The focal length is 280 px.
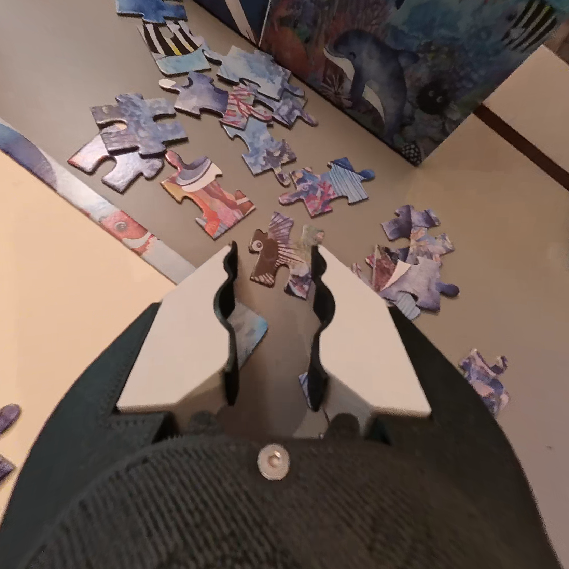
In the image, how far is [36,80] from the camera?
5.98 inches

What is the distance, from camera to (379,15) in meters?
0.16

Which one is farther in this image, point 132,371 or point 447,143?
point 447,143

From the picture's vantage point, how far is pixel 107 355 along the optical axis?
0.07 metres

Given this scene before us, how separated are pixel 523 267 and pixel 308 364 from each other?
0.18 m

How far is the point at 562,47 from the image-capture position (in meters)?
1.76

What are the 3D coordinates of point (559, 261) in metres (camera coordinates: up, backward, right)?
(0.019, -0.218, 0.210)

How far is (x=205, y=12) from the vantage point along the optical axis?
198 mm

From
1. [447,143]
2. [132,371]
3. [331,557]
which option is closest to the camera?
[331,557]

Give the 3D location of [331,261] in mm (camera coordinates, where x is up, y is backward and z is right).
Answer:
(10, -117, 20)

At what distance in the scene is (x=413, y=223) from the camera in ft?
0.64

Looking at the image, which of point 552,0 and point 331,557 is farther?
point 552,0

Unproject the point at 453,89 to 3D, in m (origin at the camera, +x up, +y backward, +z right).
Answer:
(0.119, -0.165, 0.102)

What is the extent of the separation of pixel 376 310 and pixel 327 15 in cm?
19.6

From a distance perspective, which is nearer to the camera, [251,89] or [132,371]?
[132,371]

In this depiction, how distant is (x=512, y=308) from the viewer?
195 millimetres

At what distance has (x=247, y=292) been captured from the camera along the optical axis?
153mm

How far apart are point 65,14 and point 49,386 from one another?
0.23 metres

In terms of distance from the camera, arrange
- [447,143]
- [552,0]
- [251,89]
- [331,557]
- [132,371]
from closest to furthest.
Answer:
[331,557] < [132,371] < [552,0] < [251,89] < [447,143]

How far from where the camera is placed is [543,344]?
19.3 cm

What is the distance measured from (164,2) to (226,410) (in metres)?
0.28

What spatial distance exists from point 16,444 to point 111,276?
0.252ft

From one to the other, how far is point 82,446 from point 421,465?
0.220 feet
